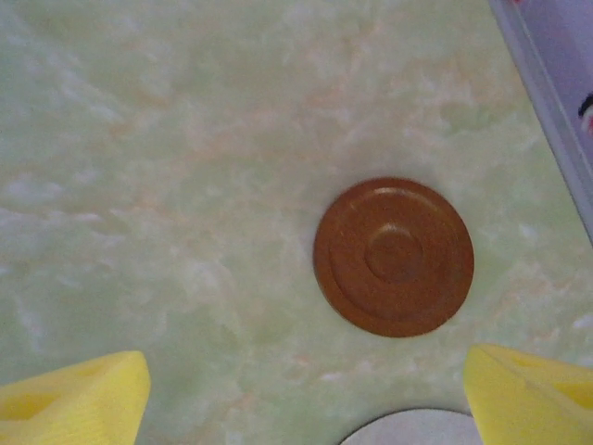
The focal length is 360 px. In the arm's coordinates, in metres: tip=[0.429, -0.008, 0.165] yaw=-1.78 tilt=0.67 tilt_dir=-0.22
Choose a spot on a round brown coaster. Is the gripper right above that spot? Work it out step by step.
Round brown coaster: at (394, 256)
Going straight down, the gripper lands at: (302, 331)
Gap right in the picture ≈ 0.064 m
Gap up in the picture ≈ 0.049 m
Picture right, in the arm's axes = (cos(yaw), sin(yaw)) = (cos(-1.78), sin(-1.78)) = (-0.208, -0.978)
Picture up, in the arm's axes = (-sin(yaw), cos(yaw)) = (0.978, -0.208)
Move = gap right * picture right + gap up * picture up = 0.064 * (-0.208, -0.978) + 0.049 * (0.978, -0.208) = (0.035, -0.073) m
Target = tip + move = (0.429, -0.008) + (0.035, -0.073) = (0.464, -0.081) m
Distance to move = sqrt(0.035^2 + (-0.073)^2) = 0.081 m
Lined up (within 0.02 m)? 0.081 >= 0.02, so no
